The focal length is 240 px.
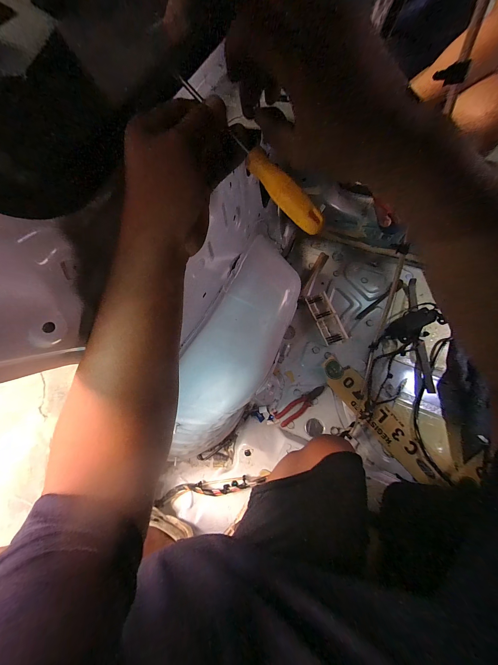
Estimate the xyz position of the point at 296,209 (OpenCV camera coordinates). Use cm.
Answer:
(4.2, -10.9, 21.1)

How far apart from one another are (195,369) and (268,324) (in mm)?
193

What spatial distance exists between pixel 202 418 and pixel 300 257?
2.515 ft

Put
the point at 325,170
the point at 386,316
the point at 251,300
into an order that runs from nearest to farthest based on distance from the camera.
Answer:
the point at 251,300
the point at 325,170
the point at 386,316

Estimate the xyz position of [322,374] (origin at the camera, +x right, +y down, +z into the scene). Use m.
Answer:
(0.264, 0.149, 0.851)

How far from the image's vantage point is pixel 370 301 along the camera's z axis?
939 mm

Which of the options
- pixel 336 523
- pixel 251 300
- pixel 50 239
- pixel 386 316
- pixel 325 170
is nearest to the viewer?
pixel 50 239

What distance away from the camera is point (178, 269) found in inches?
8.41

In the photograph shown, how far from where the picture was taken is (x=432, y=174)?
2.224 ft

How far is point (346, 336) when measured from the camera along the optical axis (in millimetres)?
885

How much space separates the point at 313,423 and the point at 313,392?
102 mm

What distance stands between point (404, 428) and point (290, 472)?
55.2 centimetres

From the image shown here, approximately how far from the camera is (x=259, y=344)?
528 mm

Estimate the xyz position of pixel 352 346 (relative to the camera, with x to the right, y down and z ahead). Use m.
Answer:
(0.381, 0.052, 0.871)

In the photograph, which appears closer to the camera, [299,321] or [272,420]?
[272,420]

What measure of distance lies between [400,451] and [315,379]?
0.34 meters

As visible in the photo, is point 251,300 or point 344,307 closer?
point 251,300

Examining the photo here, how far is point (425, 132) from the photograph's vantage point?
675mm

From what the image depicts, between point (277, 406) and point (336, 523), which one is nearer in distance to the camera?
point (336, 523)

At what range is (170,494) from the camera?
0.76 metres

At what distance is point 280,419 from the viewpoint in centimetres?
80.6

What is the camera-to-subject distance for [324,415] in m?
0.81

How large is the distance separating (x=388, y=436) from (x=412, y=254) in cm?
63.5
